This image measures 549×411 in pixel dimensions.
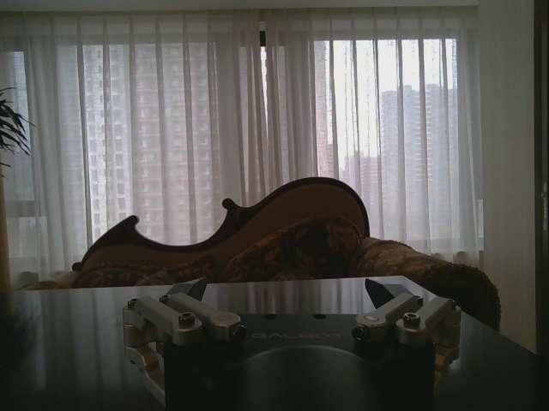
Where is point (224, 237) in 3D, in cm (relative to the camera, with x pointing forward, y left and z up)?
(191.0, 26.2, -17.1)

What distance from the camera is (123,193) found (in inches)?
96.37

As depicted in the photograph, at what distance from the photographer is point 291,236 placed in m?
1.663

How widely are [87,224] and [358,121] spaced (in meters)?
2.156

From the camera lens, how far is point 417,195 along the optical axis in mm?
2536

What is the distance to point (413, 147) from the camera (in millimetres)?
2532

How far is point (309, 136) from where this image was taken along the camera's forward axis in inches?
99.45

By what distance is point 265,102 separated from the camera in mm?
2501

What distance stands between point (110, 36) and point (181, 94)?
0.661m

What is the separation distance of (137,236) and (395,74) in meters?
2.160

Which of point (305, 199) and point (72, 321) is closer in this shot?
point (72, 321)

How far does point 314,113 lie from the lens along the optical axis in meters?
2.523

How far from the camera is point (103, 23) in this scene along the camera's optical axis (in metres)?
2.410

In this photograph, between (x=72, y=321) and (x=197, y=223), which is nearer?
(x=72, y=321)

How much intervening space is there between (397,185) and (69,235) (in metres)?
2.465

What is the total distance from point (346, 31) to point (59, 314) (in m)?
2.655

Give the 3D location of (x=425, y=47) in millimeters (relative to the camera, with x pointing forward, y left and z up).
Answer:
(2530, -1179, 1219)

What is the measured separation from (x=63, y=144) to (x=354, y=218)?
2.120 metres

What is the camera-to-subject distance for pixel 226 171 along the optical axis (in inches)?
97.68

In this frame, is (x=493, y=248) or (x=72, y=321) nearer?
(x=72, y=321)

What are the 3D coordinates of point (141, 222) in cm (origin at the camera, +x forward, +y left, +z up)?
(244.8, 94.5, -10.7)
